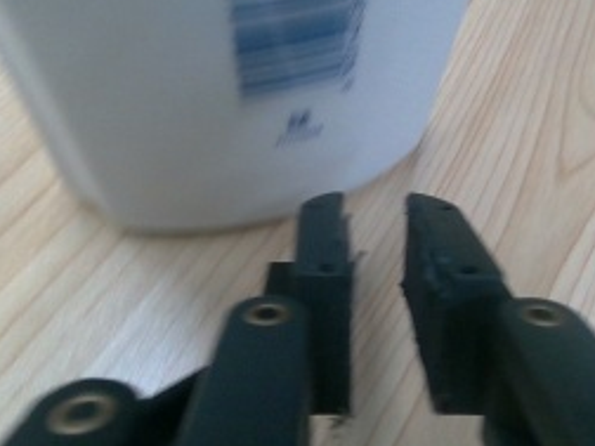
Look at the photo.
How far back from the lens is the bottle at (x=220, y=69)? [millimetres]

95 mm

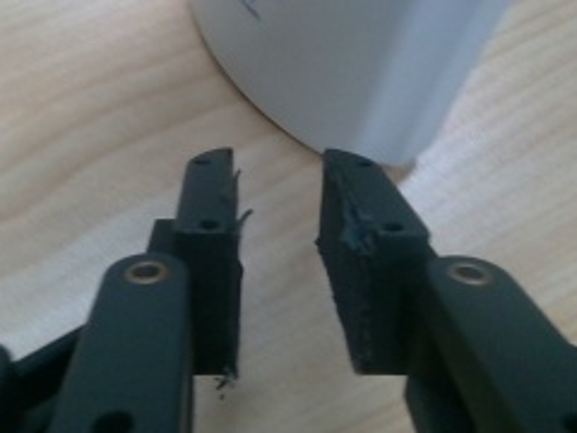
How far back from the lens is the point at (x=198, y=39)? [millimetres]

174 mm

